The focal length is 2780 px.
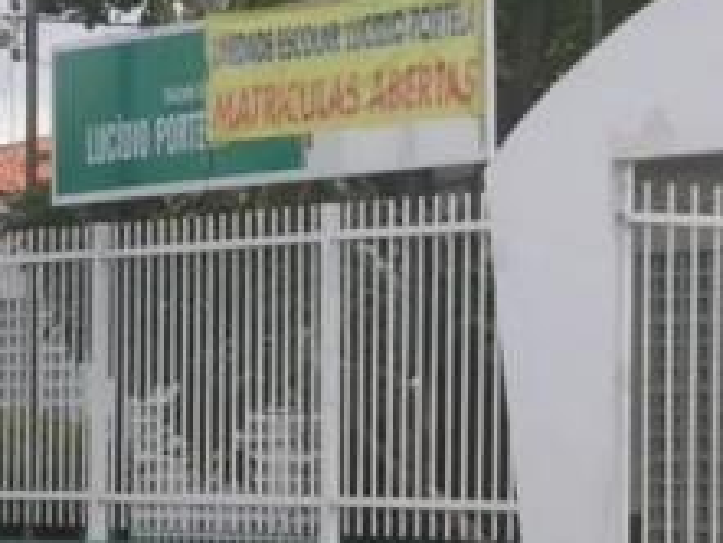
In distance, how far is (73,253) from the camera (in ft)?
52.6

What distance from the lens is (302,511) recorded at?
48.1 ft

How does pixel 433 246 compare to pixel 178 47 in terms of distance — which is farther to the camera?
pixel 178 47

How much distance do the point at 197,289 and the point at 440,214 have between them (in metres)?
1.83

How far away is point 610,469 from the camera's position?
1301 centimetres

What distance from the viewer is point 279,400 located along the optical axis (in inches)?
581

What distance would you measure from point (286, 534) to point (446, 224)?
2082 millimetres

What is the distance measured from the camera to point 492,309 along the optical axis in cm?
1389

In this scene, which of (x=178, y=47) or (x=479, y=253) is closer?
(x=479, y=253)

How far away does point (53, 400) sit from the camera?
1623cm

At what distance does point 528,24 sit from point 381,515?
318 inches

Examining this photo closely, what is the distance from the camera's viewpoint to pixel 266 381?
1480cm

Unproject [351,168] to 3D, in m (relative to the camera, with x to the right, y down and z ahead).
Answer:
(-0.05, -0.57, 15.36)

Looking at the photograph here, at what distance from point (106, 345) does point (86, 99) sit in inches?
82.8

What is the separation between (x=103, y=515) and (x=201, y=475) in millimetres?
861

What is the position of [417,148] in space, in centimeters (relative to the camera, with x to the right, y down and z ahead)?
(30, -65, 1481)

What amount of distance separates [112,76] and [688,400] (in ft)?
16.4

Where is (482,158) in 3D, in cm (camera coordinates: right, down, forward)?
(62, -58, 1426)

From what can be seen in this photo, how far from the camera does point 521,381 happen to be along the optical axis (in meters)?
13.5

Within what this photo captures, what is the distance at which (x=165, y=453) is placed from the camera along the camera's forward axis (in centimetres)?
1552

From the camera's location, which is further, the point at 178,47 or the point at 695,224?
the point at 178,47
